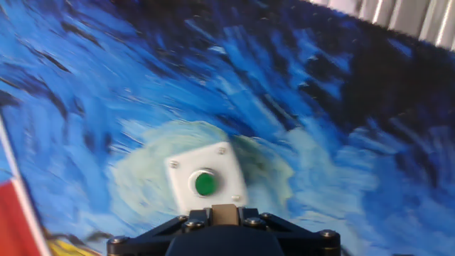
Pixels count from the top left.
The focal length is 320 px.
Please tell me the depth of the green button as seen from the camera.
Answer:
12.3 inches from the camera.
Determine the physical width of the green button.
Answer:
Something like 0.8 inches.
